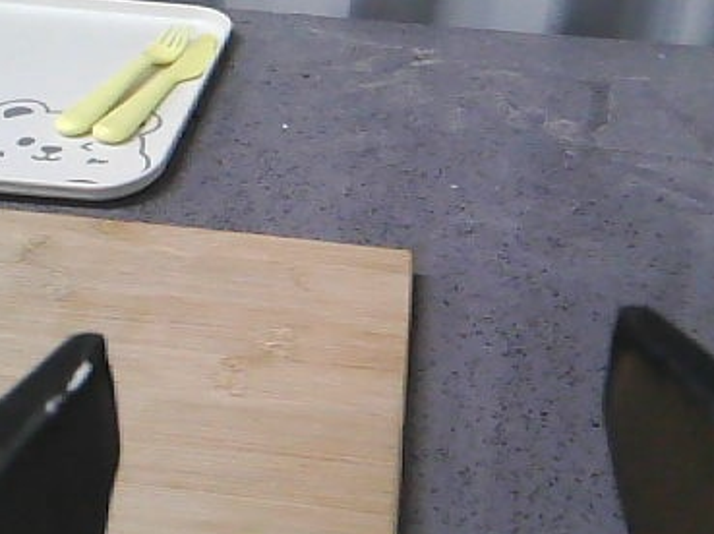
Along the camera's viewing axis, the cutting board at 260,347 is 38.7 centimeters out.
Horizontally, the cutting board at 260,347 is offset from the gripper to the left.
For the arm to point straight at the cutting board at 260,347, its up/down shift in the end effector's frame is 14.8 centimeters down.
